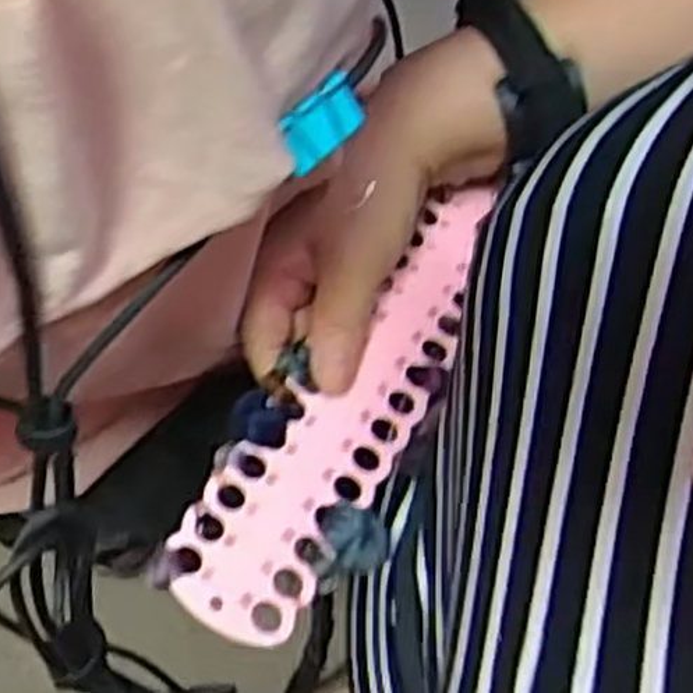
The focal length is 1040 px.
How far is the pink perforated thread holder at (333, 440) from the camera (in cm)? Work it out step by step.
Endpoints: (486, 185), (205, 625)
Physical span ≈ 22.7 cm
Span in the image = √((486 - 205)² + (625 - 185)²) = 522 px
Distance from the camera = focal length × physical span / span in the image = 1040 × 22.7 / 522 = 45.2 cm
